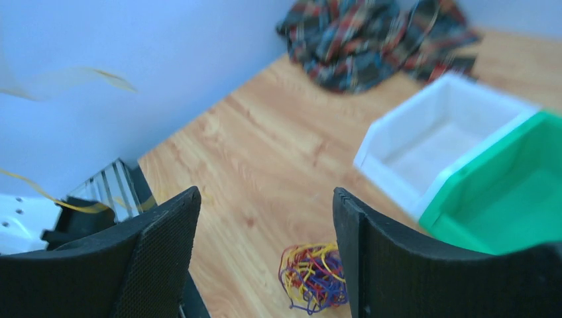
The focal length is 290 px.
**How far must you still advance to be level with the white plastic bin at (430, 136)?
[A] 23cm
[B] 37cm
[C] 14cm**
[A]

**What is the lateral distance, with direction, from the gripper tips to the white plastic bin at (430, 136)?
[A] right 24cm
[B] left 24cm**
[A]

